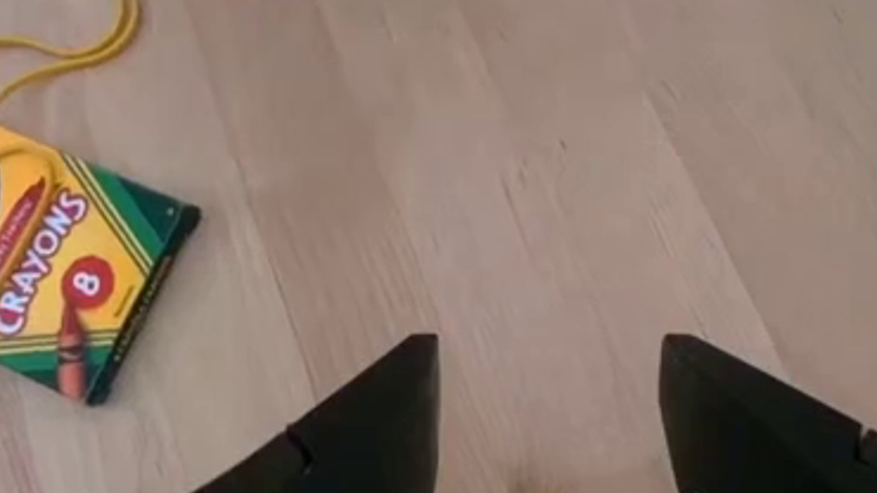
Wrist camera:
Distance, please: fingertips to the yellow-green crayon box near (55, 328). I need it in millimeters. Reply in plain English. Measured from the fingertips, the yellow-green crayon box is 206 mm away.
